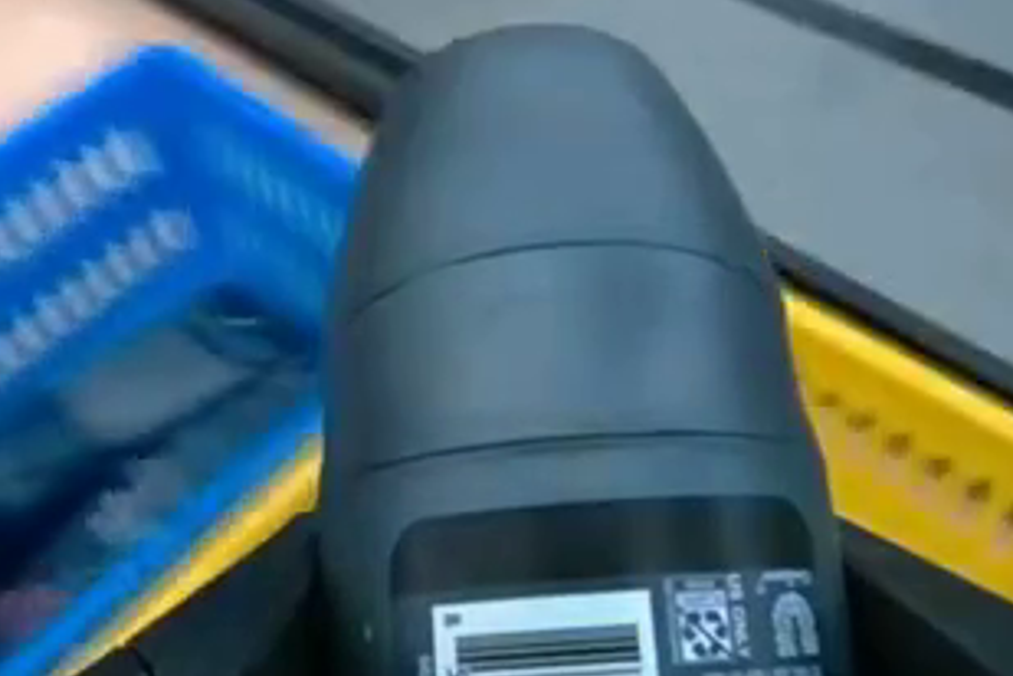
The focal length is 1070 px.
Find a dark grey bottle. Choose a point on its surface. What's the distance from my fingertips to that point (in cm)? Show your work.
Where the fingertips would meet: at (557, 553), depth ≈ 10.9 cm
Dark grey bottle: at (572, 434), depth ≈ 7.7 cm
Forward = object depth - fingertip depth = 7.7 - 10.9 = -3.2 cm
Right of the fingertips ≈ -0.2 cm
Down from the fingertips ≈ -1.4 cm
Total distance = √(forward² + right² + down²) = √((-3.2)² + (-0.2)² + (-1.4)²) = 3.5 cm
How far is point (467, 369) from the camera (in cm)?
8.1
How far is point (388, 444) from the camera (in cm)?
8.2
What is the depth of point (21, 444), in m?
0.24
